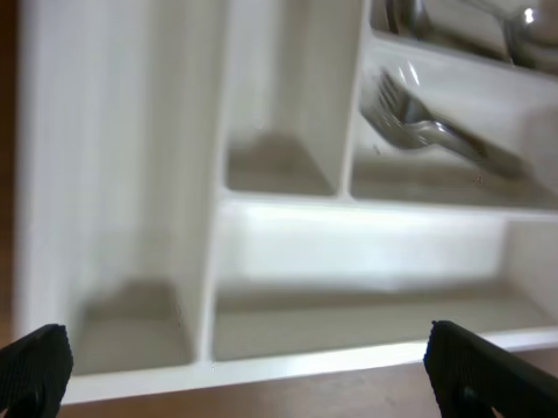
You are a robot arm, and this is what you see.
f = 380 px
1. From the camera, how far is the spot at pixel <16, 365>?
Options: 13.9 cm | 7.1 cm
7.1 cm
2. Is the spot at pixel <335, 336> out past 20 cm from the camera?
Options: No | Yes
Yes
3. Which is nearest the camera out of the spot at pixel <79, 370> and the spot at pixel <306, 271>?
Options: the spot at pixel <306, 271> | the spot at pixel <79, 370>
the spot at pixel <79, 370>
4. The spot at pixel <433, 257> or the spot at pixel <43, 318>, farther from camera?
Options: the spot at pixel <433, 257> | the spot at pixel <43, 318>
the spot at pixel <433, 257>
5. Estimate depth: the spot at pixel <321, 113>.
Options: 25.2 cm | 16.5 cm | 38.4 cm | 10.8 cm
25.2 cm
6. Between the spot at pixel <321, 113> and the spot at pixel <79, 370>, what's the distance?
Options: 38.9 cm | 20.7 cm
20.7 cm
